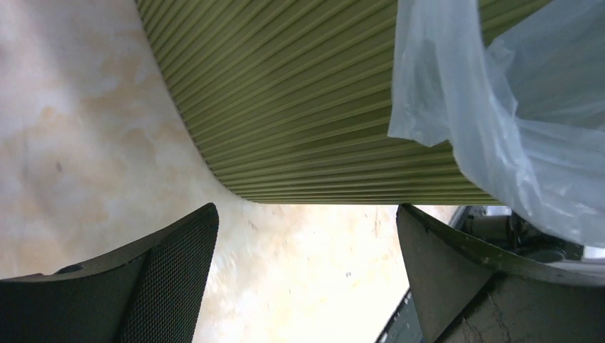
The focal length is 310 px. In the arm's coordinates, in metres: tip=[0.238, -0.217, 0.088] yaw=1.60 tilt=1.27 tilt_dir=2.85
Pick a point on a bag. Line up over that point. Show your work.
Bag: pixel (507, 99)
Spot straight below the gripper: (307, 211)
Gap right in the image ≈ -0.013 m, ignoring height (the point only appears right of the landing spot because of the viewpoint)
Gap up in the image ≈ 0.019 m
Image right, in the arm's axes = (cos(yaw), sin(yaw)) = (cos(1.60), sin(1.60)) = (-0.029, 1.000)
Image up, in the arm's axes = (-sin(yaw), cos(yaw)) = (-1.000, -0.029)
Move = gap right × image right + gap up × image up = -0.013 × (-0.029, 1.000) + 0.019 × (-1.000, -0.029) = (-0.019, -0.014) m
Target = tip + move = (0.238, -0.217) + (-0.019, -0.014) = (0.219, -0.231) m
Distance to move = √((-0.019)² + (-0.014)²) = 0.024 m
Lined up before moving (within 0.02 m)? 0.024 ≥ 0.02, so no
